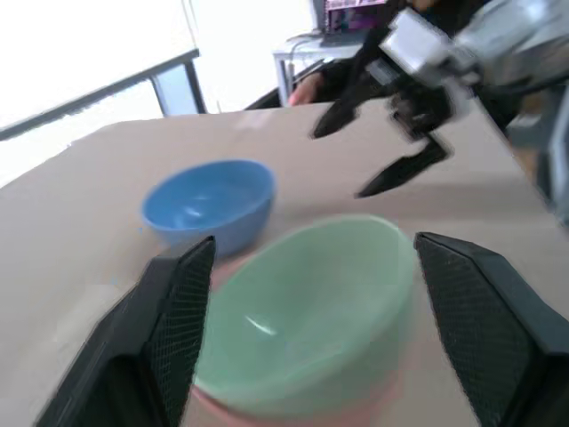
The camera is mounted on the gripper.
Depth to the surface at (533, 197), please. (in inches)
13.1
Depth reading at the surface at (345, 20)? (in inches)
52.4
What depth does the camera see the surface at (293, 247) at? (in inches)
10.2
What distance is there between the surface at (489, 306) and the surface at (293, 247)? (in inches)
7.7
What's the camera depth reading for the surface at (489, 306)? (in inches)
2.7
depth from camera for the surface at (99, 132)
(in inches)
32.9
